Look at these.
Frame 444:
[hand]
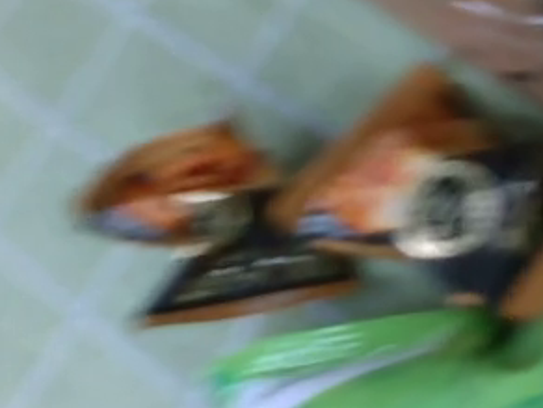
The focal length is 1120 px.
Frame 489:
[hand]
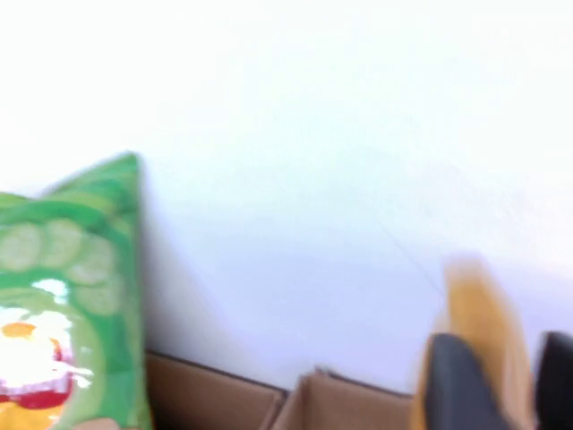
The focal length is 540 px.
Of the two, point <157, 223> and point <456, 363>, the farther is point <157, 223>.
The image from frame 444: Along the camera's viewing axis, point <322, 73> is 12.8 inches out.
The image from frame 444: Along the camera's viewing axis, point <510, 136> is 11.3 inches out.
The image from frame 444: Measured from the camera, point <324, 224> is 10.9 inches away.
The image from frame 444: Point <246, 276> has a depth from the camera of 11.2 inches.
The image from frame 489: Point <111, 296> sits 12.2 inches from the camera.
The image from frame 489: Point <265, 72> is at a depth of 10.5 inches.
